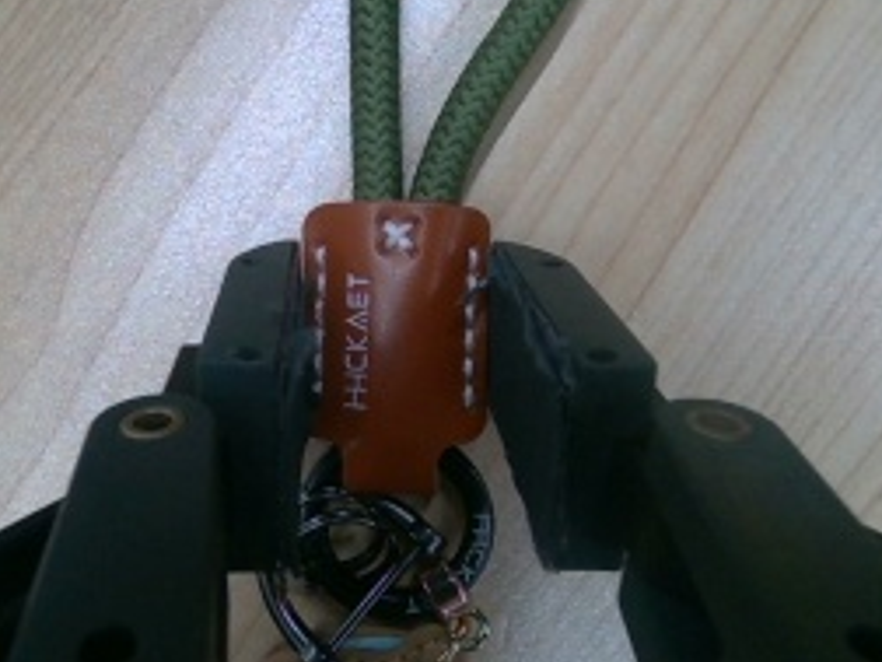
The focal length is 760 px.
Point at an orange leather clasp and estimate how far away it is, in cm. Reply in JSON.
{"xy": [393, 253], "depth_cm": 8.8}
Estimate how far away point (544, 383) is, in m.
0.075
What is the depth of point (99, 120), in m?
0.114
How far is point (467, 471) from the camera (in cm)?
9.5
